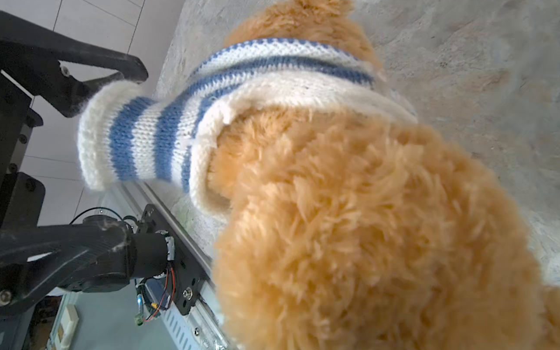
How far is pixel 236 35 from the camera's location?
0.157 m

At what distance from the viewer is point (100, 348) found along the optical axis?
61.1 cm

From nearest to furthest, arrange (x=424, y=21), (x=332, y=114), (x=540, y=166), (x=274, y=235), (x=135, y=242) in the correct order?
(x=274, y=235) < (x=332, y=114) < (x=540, y=166) < (x=424, y=21) < (x=135, y=242)

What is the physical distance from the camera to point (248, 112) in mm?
108

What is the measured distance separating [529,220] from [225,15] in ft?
1.566

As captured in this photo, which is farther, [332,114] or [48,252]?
[48,252]

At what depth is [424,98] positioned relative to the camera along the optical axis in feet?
0.881

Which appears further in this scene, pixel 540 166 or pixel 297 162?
pixel 540 166

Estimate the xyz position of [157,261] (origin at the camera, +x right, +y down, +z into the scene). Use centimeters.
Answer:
(-18.5, 12.2, 46.0)

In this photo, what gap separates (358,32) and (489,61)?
0.533ft

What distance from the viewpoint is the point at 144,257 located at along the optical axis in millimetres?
448

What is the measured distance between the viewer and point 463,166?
0.271 ft

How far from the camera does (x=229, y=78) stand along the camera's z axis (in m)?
0.126

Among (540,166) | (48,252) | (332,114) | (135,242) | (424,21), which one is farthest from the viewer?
(135,242)

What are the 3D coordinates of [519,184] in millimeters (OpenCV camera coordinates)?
(183, 7, 218)

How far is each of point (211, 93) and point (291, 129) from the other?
0.052 meters

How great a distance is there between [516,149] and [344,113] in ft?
0.671

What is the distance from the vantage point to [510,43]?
229 mm

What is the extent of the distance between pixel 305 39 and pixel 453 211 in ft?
0.317

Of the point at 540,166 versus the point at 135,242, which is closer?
the point at 540,166

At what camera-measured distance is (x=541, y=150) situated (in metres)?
0.211

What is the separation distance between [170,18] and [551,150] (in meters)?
0.684

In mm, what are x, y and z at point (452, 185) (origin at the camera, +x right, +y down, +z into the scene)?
(47, 3, 79)
